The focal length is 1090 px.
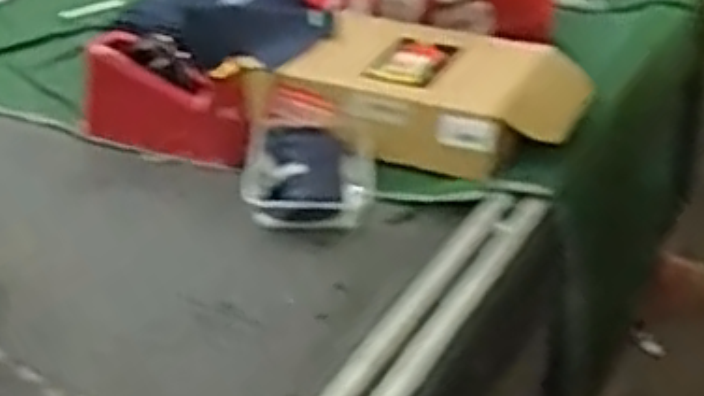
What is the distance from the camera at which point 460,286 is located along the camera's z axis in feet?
3.155

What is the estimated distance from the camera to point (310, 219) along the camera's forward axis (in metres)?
1.059

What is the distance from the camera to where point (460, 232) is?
1028 millimetres

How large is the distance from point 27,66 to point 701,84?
0.936 meters

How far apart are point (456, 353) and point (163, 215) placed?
364 mm

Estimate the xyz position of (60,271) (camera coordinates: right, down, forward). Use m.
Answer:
(-0.278, 0.071, 1.015)

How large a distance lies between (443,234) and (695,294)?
0.782m

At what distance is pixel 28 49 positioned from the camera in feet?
4.631

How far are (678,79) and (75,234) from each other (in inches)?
34.36

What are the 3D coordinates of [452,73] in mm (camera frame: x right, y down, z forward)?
(110, -138, 1223)

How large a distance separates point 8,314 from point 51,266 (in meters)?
0.066

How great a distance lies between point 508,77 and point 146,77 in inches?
15.62

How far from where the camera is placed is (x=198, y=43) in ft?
4.352

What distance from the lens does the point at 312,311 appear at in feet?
3.093

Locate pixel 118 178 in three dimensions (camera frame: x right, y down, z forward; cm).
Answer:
(-25.3, -2.1, 115.5)

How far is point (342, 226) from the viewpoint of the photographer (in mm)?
1062

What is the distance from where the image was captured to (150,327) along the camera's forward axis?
38.96 inches

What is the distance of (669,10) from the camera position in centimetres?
149.7
